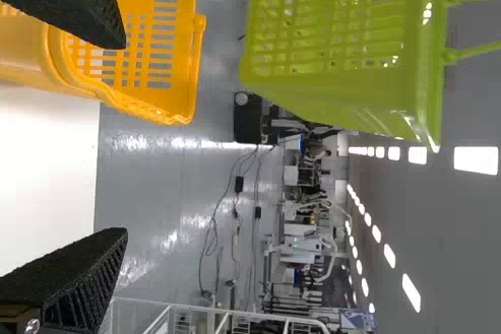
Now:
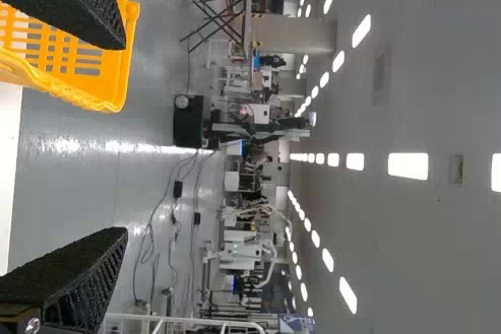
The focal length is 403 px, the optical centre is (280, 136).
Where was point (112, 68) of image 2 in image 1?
[181, 80]
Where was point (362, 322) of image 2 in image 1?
[426, 321]
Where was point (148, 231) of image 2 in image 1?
[212, 225]
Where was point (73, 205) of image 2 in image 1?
[143, 201]
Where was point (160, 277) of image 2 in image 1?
[223, 269]
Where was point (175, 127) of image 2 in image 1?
[235, 124]
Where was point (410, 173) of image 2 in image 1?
[478, 167]
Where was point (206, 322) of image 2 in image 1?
[269, 317]
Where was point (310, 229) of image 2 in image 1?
[371, 224]
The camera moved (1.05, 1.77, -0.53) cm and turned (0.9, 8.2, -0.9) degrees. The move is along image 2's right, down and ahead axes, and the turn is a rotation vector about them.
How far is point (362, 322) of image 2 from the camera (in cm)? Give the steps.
Same point in image 1: (426, 321)
Lens distortion: small
Corrected for the turn = (426, 321) rotated by (-0.9, -8.2, 0.9) degrees = (362, 323)
Disparity in y = 323 − 322 = 1 px, too small to triangulate
Depth by eye ≈ 594.1 cm
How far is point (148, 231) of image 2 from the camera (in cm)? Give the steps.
Same point in image 1: (212, 225)
Lens distortion: small
Corrected for the turn = (212, 225) rotated by (-0.9, -8.2, 0.9) degrees = (149, 233)
Disparity in y = 233 − 231 = 2 px, too small to triangulate
Depth by eye ≈ 375.4 cm
